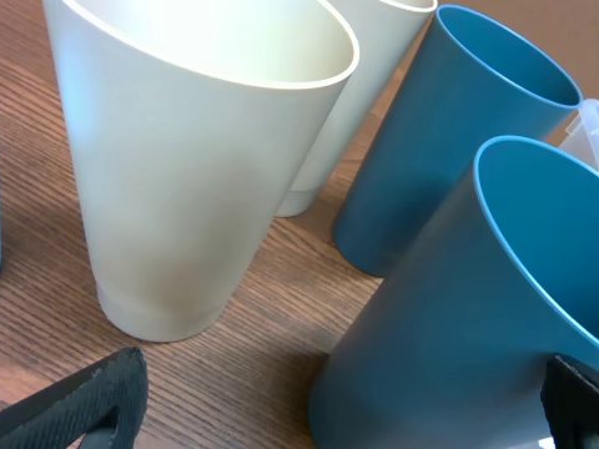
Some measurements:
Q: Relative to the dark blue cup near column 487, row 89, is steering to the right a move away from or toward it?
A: toward
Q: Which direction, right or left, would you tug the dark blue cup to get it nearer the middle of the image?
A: left
